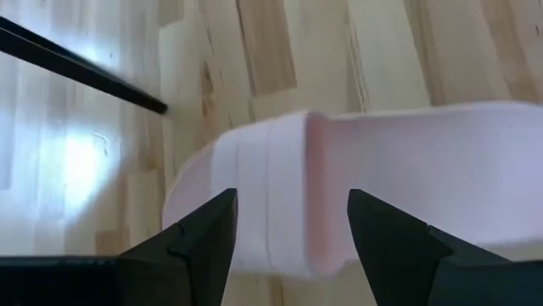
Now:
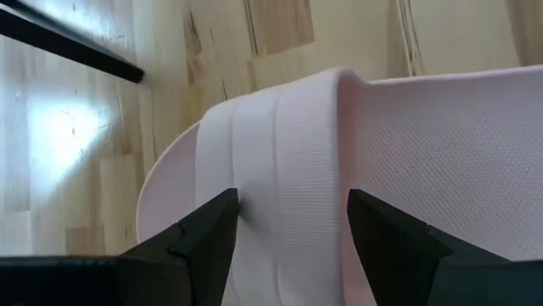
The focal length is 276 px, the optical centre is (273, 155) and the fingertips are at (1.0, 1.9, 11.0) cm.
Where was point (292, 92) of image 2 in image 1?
[280, 124]
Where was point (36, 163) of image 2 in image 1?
[70, 178]
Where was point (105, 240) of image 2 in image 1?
[130, 240]
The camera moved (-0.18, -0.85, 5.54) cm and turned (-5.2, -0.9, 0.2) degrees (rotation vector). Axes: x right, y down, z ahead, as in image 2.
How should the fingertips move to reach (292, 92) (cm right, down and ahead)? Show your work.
In image 1: (280, 124)
Lens distortion: small
Without the rotation = (280, 124) rotated by (5.2, 0.9, -0.2) degrees = (284, 98)
Disparity in x = 284 - 292 = -8 px, too small to triangulate
Depth by eye: about 10.6 cm
Right of the camera = (x - centre x) * depth / focal length = (292 - 273) * 10.6 / 276 = 0.7 cm
Down from the camera = (y - centre y) * depth / focal length = (92 - 155) * 10.6 / 276 = -2.4 cm
From the fingertips = (right, down, depth) - fingertips = (0.7, -2.4, 10.6) - (1.0, 1.9, 11.0) = (-0.3, -4.3, -0.4) cm
Would closing now pinch that exact spot? no
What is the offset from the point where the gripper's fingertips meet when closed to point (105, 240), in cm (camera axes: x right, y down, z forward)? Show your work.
In image 1: (130, 240)
Lens distortion: small
Without the rotation = (130, 240) rotated by (5.2, 0.9, -0.2) degrees = (139, 213)
Disparity in x = 139 - 105 = 34 px
Pixels from centre = 139 - 273 = -134 px
Depth = (focal length * move right - pixels from centre * move ahead) / disparity = (276 * (-0.18) - (-134) * 5.54) / 34 = (-49.68 - (-742.36)) / 34 = 692.68 / 34 = 20.4 cm
Right of the camera: about -12.6 cm
Down from the camera: about 6.4 cm
From the fingertips = (right, down, depth) - fingertips = (-12.6, 6.4, 20.4) - (1.0, 1.9, 11.0) = (-13.6, 4.5, 9.4) cm
Would closing now pinch that exact spot? no
